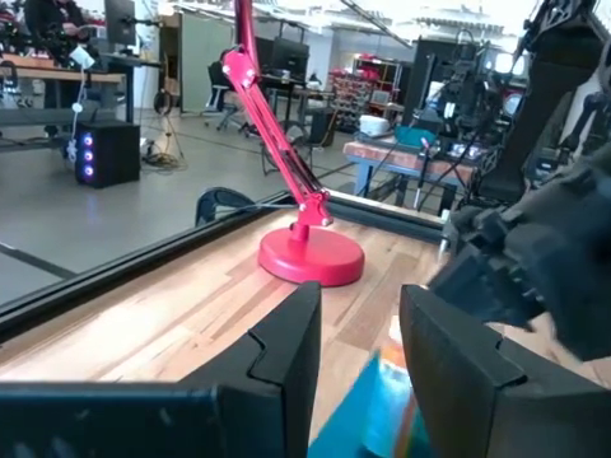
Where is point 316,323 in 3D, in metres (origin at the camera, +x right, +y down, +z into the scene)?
(0.002, 0.019, 0.084)

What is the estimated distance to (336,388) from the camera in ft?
1.141

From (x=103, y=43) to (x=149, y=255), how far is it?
148.64 inches

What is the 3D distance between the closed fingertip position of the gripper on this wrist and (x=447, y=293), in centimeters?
16.5

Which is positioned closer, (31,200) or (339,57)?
(31,200)

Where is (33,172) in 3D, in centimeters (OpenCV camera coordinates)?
(-222.2, -46.4, 350.6)

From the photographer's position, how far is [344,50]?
15.275 feet

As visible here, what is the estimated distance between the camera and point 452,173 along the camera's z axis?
1.335 metres

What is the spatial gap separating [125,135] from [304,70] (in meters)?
2.214

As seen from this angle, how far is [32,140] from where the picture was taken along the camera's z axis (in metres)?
3.531

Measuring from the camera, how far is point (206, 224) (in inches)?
24.22

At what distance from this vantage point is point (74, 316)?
0.410 metres

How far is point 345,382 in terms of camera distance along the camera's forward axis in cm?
35.6

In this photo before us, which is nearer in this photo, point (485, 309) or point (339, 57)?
point (485, 309)

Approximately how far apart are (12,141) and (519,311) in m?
4.093

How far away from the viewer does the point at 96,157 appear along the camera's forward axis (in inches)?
129.29

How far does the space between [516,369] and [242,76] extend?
0.544 metres

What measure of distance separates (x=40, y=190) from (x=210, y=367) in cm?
363.2

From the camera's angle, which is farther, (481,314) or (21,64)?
(21,64)

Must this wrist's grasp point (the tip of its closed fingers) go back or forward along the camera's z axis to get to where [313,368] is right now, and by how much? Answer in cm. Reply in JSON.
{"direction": "back", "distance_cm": 2.2}

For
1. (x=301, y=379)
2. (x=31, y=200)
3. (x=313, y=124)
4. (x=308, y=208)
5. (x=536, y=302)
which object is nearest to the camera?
(x=301, y=379)

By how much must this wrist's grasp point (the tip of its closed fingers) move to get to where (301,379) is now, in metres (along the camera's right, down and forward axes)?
(-0.018, 0.005, -0.039)

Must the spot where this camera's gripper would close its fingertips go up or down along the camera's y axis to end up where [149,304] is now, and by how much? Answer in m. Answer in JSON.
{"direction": "down", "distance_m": 0.059}

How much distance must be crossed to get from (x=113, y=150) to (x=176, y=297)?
332.4 cm

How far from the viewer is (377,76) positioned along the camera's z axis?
459.4 centimetres

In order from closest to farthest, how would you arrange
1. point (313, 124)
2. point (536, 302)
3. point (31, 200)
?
point (536, 302) → point (31, 200) → point (313, 124)

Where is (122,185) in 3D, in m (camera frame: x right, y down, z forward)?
(-1.482, -0.358, 3.456)
